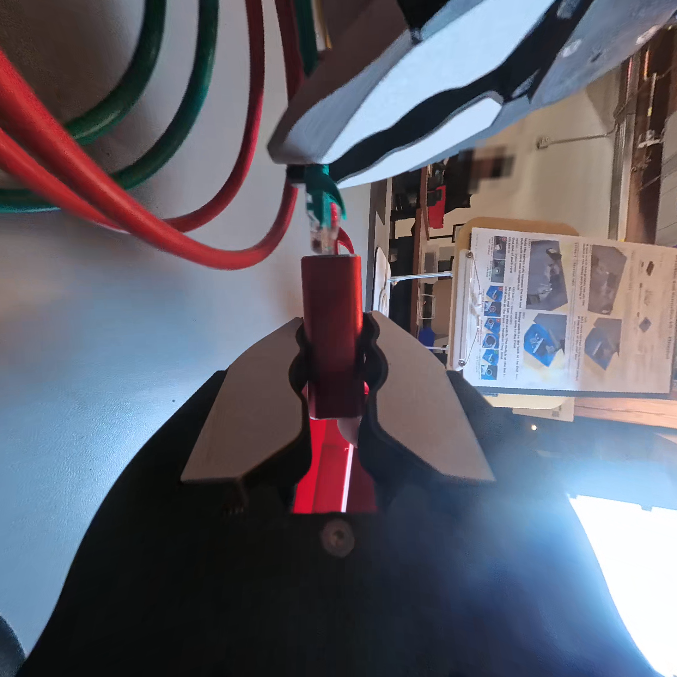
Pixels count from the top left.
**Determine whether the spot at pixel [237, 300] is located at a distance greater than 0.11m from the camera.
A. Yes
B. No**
A.

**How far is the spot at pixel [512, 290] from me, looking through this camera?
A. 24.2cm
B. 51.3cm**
B.

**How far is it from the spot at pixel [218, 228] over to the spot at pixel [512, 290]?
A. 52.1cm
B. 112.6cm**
A.

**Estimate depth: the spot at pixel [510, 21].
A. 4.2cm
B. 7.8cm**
B.

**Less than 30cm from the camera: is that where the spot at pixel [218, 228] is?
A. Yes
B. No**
A.

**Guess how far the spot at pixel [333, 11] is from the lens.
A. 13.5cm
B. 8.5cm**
B.

